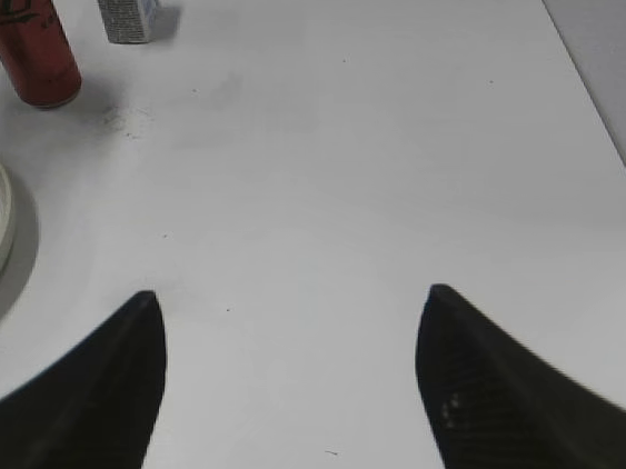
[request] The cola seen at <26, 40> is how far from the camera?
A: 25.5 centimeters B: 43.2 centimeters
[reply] B
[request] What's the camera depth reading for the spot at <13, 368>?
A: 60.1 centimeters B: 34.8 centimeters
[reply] B
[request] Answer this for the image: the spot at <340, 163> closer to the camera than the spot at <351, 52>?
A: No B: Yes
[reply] B
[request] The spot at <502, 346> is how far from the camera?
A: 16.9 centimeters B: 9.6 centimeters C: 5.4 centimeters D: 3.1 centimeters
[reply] B
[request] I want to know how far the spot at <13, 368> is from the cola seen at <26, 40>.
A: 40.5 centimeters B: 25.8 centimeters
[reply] B
